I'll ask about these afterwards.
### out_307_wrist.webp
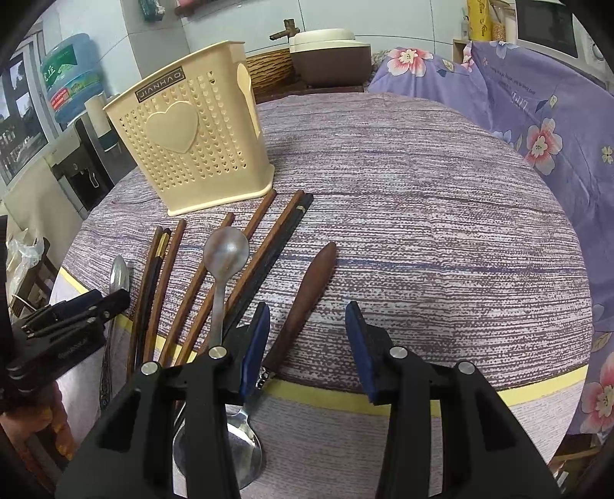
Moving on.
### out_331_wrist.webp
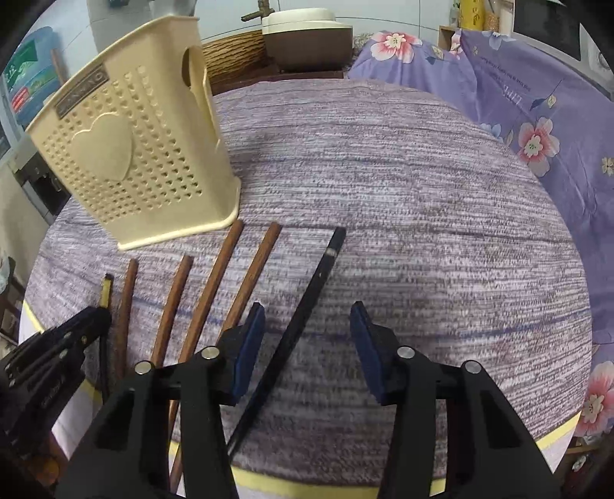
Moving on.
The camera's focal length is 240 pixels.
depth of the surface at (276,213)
17.7 centimeters
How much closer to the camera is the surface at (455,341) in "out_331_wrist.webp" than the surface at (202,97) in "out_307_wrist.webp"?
4.0 centimeters
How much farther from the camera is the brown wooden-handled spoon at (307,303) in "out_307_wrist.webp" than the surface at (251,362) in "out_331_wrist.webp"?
5.3 centimeters
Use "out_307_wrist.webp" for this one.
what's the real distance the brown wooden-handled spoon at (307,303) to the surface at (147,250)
18.8 centimeters
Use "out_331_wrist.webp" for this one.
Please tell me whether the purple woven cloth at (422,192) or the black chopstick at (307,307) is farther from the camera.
The purple woven cloth
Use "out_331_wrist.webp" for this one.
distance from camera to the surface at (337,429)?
9.0 centimeters
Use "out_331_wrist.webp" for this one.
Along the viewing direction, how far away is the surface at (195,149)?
12.1 centimeters
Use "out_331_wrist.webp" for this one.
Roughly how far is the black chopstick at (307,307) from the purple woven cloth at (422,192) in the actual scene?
13.2 centimeters
